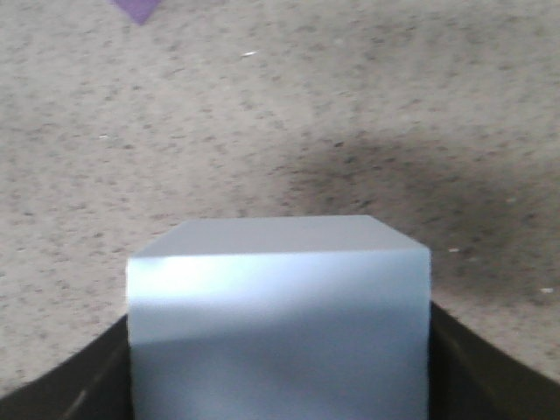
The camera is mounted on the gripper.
Q: Depth reading at point (487, 313), in centimeters?
A: 20.6 centimetres.
Q: Quick one: depth of point (275, 52), in centimeters?
A: 22.1 centimetres.
Q: What's the depth of point (49, 338) in this frame, in centimeters?
A: 23.3 centimetres.
Q: What distance separates point (275, 52) from point (49, 338), in centimeters?
A: 19.3 centimetres.
Q: What's the distance to point (94, 204) from the camera position, in centimeters?
A: 23.0 centimetres.
